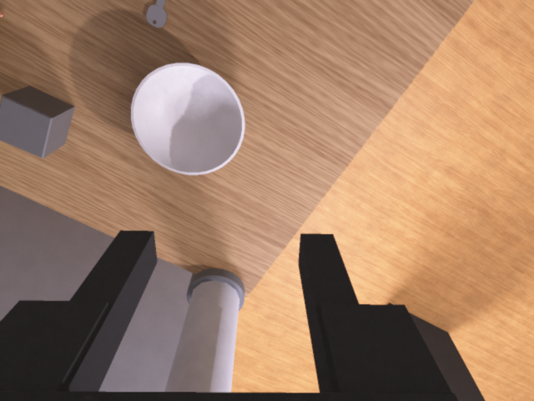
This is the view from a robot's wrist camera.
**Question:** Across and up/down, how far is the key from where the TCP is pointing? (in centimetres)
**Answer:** left by 9.9 cm, up by 9.0 cm

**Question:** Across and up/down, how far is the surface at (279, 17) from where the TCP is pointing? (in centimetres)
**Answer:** right by 3.3 cm, up by 8.8 cm

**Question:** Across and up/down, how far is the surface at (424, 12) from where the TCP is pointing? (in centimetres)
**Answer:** right by 19.0 cm, up by 9.2 cm

